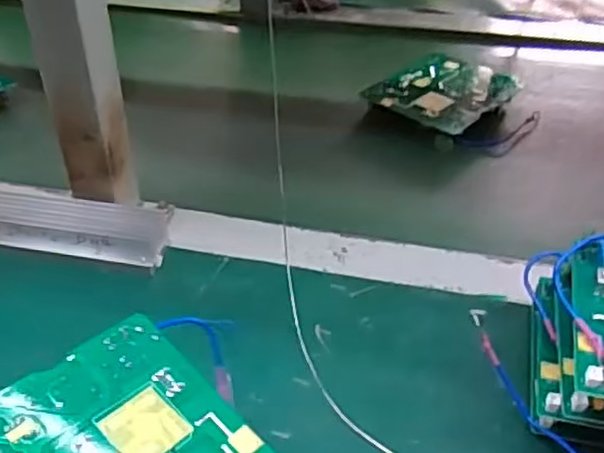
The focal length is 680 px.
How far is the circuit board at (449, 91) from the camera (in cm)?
67.8
